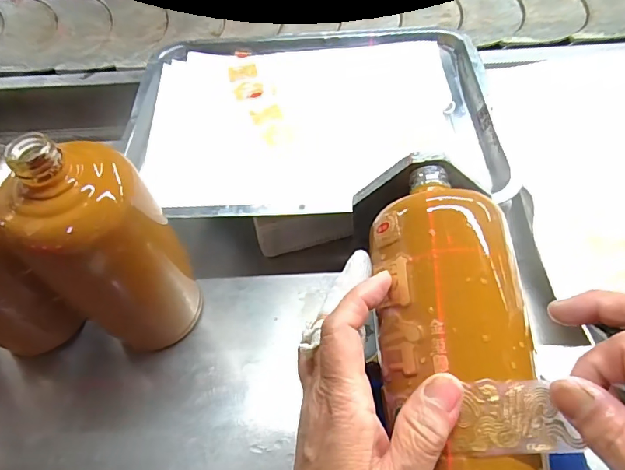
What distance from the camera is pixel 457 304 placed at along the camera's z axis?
8.98 inches

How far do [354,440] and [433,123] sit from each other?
32.6cm

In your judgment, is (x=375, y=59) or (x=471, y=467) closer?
(x=471, y=467)

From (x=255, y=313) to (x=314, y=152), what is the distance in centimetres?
15.4

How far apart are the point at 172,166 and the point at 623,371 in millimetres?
355

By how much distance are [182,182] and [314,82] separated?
7.52 inches

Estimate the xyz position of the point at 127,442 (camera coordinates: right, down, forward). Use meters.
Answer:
(-0.137, 0.153, 0.334)

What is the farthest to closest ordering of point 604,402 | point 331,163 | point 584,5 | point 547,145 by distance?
point 584,5, point 547,145, point 331,163, point 604,402

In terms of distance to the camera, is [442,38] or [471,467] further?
[442,38]

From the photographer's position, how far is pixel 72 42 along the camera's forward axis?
58.4 cm

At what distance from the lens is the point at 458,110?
0.442 metres

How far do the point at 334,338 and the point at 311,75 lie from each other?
0.352m

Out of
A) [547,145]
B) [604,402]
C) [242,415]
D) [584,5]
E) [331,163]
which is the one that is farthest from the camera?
[584,5]

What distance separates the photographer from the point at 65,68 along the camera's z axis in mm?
558

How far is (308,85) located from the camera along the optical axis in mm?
482

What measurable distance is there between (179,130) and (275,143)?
96 millimetres

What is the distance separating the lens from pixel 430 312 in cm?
23.1

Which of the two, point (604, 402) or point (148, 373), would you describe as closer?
point (604, 402)

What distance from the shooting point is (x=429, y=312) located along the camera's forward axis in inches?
9.11

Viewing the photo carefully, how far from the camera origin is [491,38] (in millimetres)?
545

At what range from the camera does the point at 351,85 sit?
0.484 m

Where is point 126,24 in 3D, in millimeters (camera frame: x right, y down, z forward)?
(-247, -279, 599)

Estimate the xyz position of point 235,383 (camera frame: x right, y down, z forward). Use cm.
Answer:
(-6.0, 11.5, 35.1)
